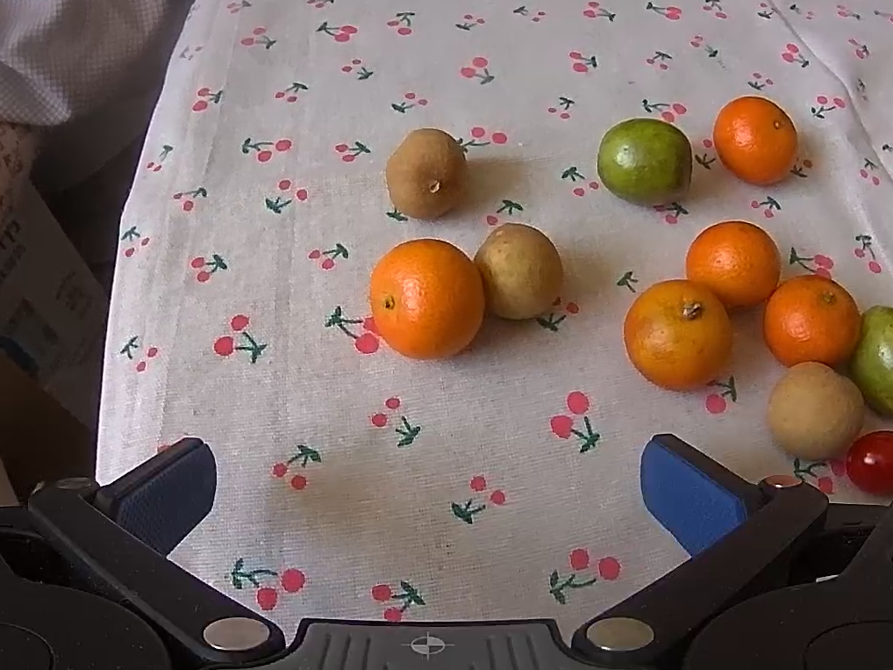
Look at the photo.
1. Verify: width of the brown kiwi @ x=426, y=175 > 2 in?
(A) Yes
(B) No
B
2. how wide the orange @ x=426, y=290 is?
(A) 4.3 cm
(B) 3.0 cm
B
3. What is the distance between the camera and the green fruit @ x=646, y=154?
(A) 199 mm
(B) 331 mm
A
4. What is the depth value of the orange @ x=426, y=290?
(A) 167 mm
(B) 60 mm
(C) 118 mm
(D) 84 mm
A
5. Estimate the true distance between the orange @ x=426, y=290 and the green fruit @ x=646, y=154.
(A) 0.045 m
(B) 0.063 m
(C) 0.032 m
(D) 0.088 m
D
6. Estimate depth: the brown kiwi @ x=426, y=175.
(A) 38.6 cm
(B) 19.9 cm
B
